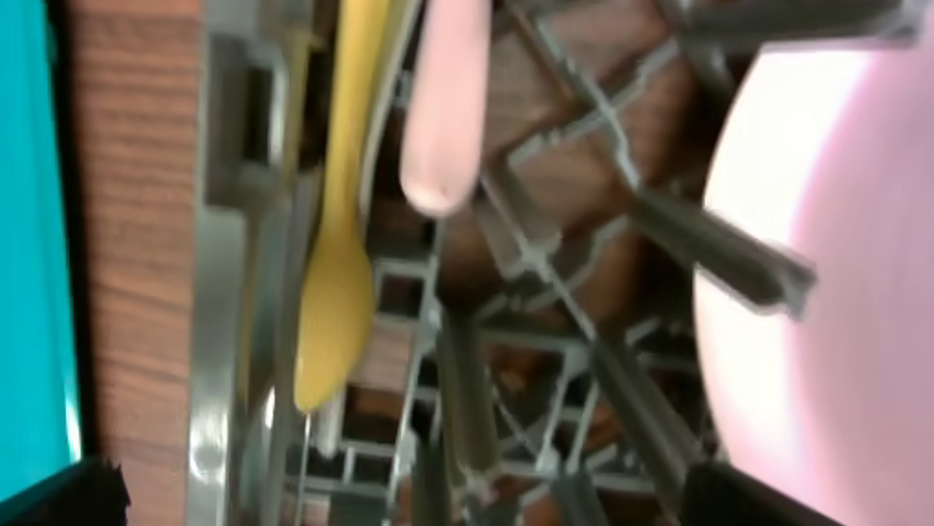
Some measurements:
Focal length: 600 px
Q1. The pale yellow spoon is on the left or the right of the end effector?
A1. left

Q2. Is the gripper going to be short of the pale yellow spoon even after moving 0.06 meters in the direction it points? True or false?
A2. true

